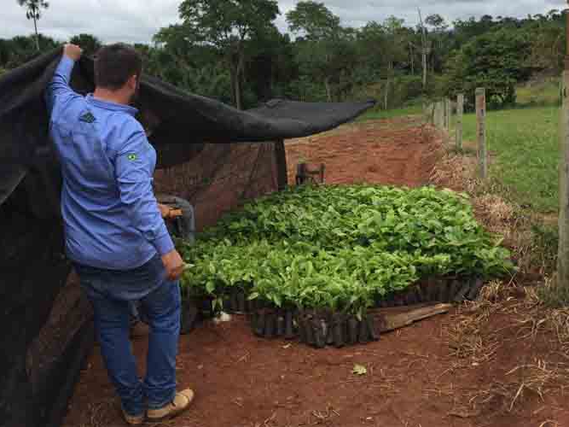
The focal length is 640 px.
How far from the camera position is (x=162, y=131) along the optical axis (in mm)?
5126

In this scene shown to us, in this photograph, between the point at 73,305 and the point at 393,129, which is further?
the point at 393,129

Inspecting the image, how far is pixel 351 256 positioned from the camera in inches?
221

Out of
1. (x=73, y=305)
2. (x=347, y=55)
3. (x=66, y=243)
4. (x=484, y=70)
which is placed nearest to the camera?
(x=66, y=243)

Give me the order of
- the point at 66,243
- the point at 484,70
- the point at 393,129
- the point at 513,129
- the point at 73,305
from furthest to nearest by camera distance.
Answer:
1. the point at 484,70
2. the point at 393,129
3. the point at 513,129
4. the point at 73,305
5. the point at 66,243

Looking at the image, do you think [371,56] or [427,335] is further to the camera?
[371,56]

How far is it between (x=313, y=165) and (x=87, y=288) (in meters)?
12.1

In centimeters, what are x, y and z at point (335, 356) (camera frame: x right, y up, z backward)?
(38, -105, -466)

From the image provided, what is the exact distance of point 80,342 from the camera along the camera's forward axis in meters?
4.37

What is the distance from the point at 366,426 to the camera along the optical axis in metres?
3.79

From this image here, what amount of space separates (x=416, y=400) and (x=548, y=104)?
34.0 m

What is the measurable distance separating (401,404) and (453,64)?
42.5m

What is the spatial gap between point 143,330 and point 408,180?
901cm

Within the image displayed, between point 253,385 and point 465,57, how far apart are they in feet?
134

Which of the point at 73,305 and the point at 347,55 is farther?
the point at 347,55

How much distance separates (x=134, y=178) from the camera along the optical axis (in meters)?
3.23

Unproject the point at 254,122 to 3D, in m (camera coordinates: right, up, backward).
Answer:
(-0.28, 0.86, -6.02)

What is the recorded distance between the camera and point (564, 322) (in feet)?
14.4

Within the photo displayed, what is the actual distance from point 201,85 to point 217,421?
141 ft

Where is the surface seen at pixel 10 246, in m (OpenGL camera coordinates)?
(-1.44, -0.17, -3.39)

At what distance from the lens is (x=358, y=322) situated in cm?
483

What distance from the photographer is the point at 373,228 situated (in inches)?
246

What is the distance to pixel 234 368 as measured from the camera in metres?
4.55
